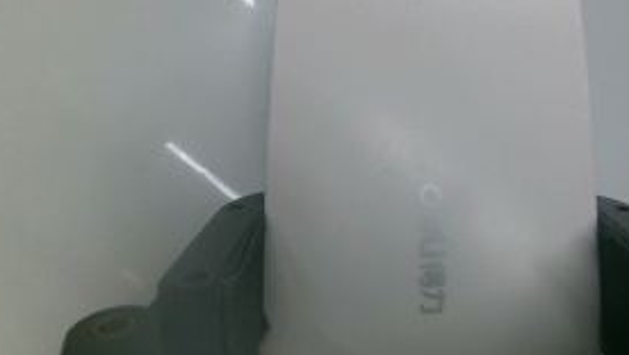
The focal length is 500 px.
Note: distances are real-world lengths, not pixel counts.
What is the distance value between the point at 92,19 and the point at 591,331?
5.47 inches

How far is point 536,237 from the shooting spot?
7.9 cm

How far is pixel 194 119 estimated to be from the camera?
0.428ft

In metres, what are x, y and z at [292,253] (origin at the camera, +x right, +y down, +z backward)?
(-0.003, 0.013, -0.085)

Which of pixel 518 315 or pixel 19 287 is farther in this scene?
pixel 19 287

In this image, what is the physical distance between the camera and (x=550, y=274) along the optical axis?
78 mm

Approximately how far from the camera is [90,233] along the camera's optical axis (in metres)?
0.129

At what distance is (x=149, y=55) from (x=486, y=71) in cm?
8.9

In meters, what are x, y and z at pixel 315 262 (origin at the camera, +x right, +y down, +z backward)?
(0.000, 0.014, -0.084)

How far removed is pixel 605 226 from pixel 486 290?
0.023 meters

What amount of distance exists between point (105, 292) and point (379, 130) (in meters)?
0.082

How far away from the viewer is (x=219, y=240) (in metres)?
0.079

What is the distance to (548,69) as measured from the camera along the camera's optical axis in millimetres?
85

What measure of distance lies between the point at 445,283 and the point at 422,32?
0.147ft

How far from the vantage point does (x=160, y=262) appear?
12.5cm

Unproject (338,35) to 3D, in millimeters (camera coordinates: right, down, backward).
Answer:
(5, -26, -91)

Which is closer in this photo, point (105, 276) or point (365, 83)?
point (365, 83)

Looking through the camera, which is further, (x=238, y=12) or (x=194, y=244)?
(x=238, y=12)

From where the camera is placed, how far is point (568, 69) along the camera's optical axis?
0.084 metres

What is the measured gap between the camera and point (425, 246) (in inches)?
3.19

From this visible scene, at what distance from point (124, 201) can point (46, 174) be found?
0.85 inches
